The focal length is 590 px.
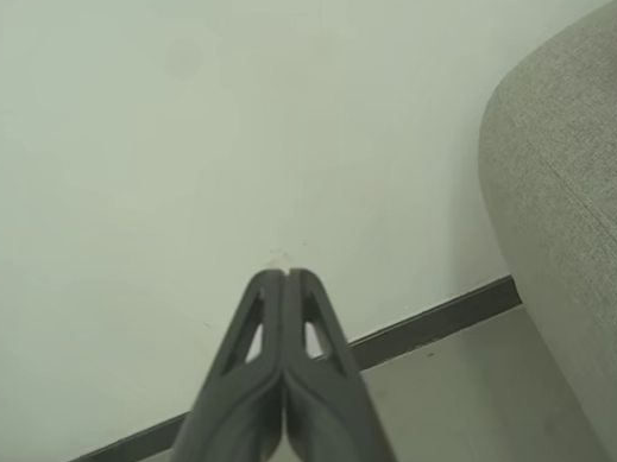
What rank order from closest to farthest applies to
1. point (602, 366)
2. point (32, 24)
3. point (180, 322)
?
point (602, 366)
point (32, 24)
point (180, 322)

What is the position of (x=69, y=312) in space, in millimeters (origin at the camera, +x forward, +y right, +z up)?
(722, -300, -102)

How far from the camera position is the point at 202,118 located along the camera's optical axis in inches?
23.19

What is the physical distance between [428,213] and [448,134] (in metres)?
0.095

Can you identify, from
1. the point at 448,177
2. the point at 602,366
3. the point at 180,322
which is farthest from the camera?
the point at 180,322

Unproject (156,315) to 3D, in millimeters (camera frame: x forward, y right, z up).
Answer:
(730, -193, -106)

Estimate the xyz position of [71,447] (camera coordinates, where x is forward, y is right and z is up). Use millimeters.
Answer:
(867, -363, -331)

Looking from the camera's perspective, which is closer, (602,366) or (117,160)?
(602,366)

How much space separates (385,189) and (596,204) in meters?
0.326

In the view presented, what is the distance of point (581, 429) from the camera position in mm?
578

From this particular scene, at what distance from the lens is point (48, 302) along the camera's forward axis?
713mm

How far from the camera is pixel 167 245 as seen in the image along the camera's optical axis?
26.42 inches

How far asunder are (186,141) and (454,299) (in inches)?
14.98

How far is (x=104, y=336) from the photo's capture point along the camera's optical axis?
0.745 metres

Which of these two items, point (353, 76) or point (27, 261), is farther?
point (27, 261)

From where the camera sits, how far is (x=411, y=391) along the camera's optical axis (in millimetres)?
724

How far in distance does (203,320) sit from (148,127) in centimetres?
26.3

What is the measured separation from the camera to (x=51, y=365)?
770mm

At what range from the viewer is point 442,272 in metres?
0.707

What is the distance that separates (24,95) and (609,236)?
526mm

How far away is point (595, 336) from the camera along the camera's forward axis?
318 mm

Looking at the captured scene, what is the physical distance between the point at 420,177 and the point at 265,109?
18.1 centimetres

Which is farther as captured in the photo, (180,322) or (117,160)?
(180,322)
